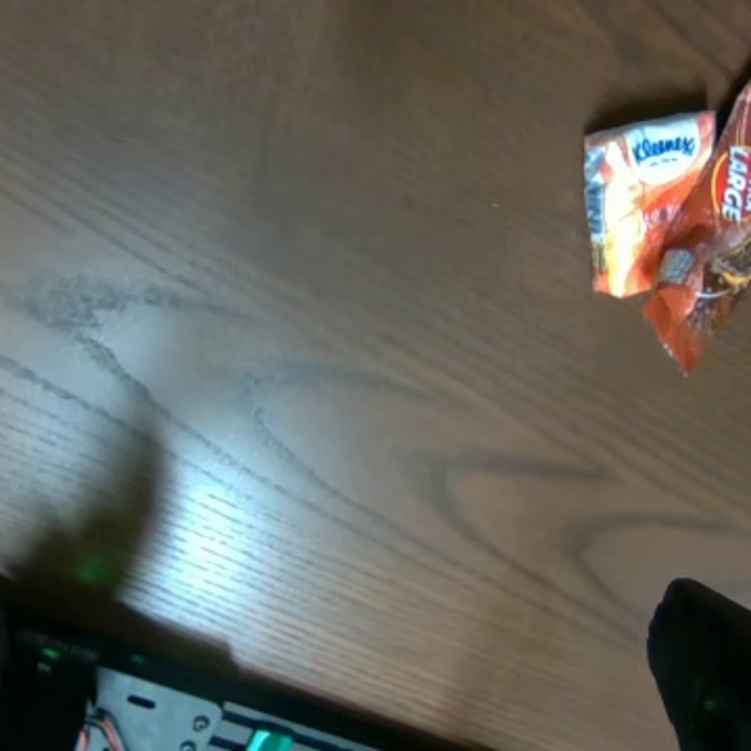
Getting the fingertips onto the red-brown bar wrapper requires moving 183 mm to the right, 7 mm up and 228 mm forward.
